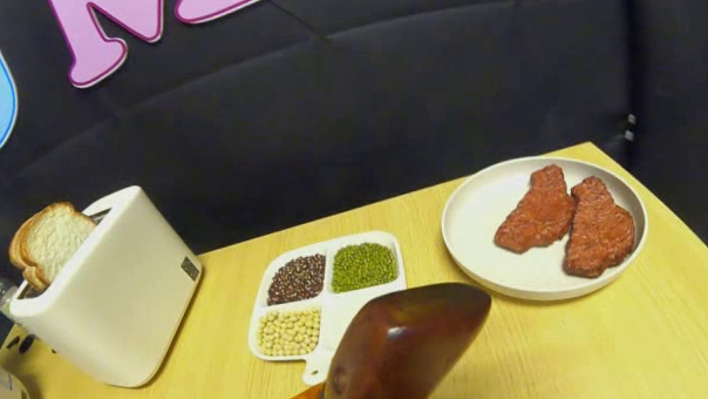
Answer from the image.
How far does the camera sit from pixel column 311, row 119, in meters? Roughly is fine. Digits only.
0.51

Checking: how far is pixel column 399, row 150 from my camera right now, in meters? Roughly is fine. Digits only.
0.55

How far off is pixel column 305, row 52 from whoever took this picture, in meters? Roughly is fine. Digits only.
0.46

